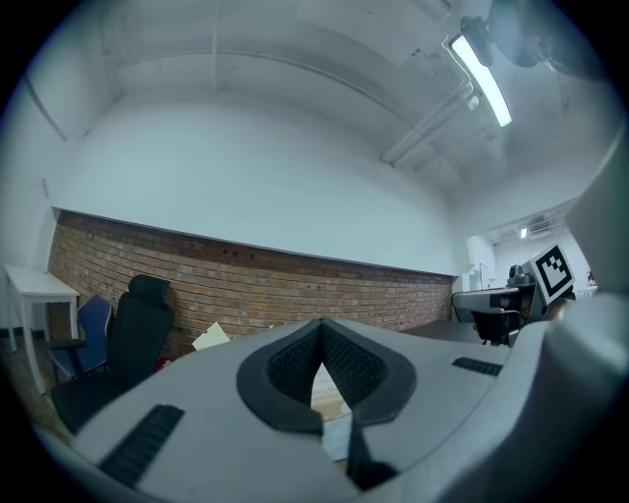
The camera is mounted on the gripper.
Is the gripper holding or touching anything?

No, it doesn't appear to be holding or touching anything.

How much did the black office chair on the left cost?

Can't tell from the photo.

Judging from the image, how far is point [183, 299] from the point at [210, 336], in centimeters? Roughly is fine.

50 cm

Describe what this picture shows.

A wide-angle view past a gripper with black fingers shows a room with a brick and white wall, office chairs, a white table on the left, and a black-and-white square marker on the right.

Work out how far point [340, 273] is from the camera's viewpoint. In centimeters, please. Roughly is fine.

124 cm

